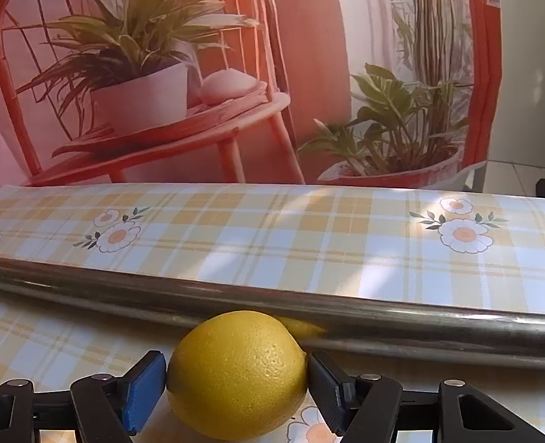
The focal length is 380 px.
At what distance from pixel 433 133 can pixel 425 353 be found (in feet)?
2.12

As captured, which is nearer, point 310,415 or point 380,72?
point 310,415

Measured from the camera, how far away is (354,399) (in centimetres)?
9.0

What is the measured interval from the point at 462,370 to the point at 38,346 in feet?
0.84

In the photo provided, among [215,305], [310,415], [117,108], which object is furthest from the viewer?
[117,108]

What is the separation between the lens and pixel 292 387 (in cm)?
11.8

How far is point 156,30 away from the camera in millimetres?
462

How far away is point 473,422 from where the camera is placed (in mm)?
72

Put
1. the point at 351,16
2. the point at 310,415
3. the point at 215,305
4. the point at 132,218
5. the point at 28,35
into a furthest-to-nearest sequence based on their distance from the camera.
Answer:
1. the point at 351,16
2. the point at 28,35
3. the point at 132,218
4. the point at 215,305
5. the point at 310,415

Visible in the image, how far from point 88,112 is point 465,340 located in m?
0.53

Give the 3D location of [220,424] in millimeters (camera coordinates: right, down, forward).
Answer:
(-16, 66, 112)

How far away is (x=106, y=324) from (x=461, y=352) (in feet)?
0.67

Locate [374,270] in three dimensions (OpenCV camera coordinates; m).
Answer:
(0.062, 0.028, 0.227)

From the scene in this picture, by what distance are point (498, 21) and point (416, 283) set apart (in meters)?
0.71

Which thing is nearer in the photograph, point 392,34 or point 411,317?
point 411,317

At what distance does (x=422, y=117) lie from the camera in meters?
0.68

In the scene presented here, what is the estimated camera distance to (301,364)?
12.4 centimetres

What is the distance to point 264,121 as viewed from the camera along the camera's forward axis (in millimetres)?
598

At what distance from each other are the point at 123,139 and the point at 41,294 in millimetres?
353

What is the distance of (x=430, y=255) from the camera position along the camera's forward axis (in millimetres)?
229

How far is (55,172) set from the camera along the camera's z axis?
52.6 cm

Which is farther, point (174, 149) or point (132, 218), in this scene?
point (174, 149)

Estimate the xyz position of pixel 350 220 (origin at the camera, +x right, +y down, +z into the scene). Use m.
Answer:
(0.055, -0.002, 0.270)
